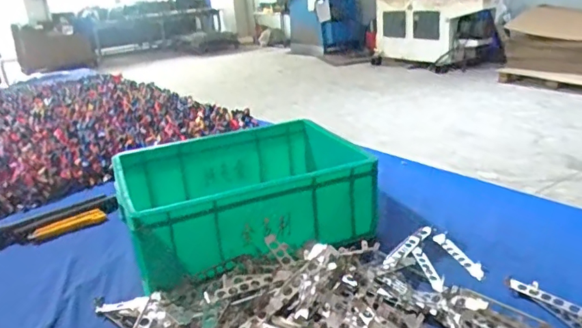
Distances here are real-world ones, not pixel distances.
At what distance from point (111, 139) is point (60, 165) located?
0.601ft

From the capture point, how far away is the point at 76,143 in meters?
1.50

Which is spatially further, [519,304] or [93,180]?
[93,180]

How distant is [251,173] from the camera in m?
1.08

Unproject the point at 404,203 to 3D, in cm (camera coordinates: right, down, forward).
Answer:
(22.7, 8.0, 99.9)

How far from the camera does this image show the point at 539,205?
0.98m

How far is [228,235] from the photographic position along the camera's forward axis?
30.41 inches

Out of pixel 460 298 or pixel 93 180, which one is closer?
pixel 460 298

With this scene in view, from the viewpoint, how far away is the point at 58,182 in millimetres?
1250

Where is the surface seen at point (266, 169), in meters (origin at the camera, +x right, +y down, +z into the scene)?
(-0.053, 0.013, 1.089)

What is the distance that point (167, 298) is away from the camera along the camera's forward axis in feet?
2.37

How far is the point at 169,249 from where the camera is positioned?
28.90 inches

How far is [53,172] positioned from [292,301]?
2.852ft

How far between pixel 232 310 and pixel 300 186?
226mm

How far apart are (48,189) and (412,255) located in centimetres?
89.9

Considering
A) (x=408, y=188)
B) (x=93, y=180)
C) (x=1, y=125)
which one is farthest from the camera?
(x=1, y=125)

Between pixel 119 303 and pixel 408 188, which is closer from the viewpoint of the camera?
pixel 119 303

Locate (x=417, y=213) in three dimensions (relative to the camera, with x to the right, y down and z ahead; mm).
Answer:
(243, 95, 961)

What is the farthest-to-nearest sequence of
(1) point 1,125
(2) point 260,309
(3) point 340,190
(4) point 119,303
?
(1) point 1,125 → (3) point 340,190 → (4) point 119,303 → (2) point 260,309

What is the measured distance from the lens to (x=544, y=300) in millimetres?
664

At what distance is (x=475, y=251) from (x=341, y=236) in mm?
217

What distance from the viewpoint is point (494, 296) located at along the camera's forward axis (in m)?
0.69

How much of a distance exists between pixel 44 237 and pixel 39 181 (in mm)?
266
